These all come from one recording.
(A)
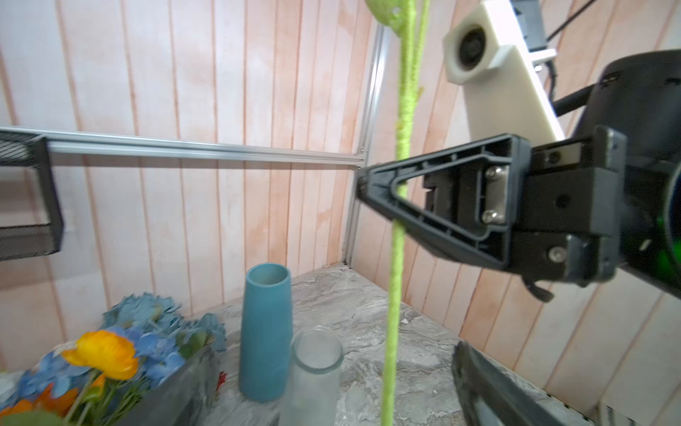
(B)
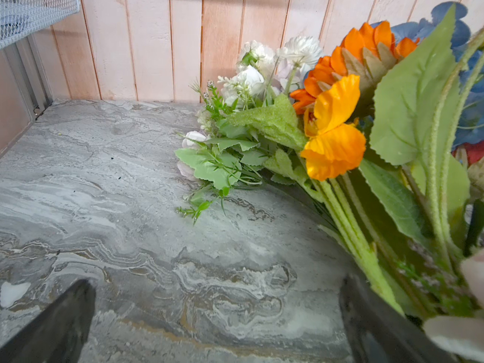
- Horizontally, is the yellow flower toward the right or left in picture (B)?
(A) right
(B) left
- A
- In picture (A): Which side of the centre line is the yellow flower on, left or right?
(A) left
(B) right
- A
